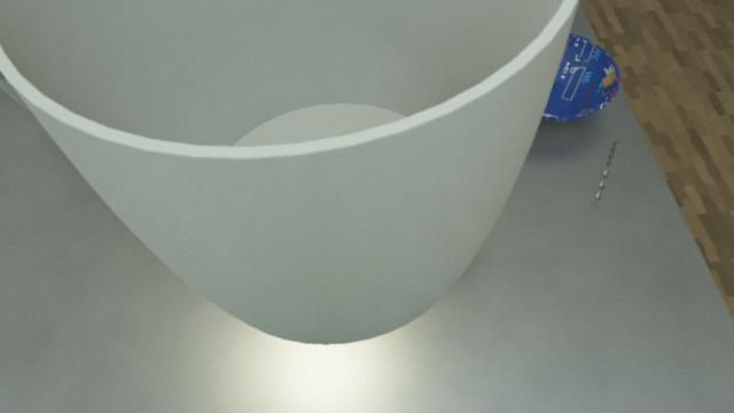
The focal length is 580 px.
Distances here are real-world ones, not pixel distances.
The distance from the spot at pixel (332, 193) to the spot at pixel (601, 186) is 11in.
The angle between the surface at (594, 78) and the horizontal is 41°.
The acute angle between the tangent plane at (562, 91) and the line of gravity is 89°.
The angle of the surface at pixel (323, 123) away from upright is 90°.
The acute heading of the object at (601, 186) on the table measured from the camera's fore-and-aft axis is 30°.
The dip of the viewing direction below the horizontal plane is 56°.
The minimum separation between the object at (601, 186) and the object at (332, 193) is 3in.
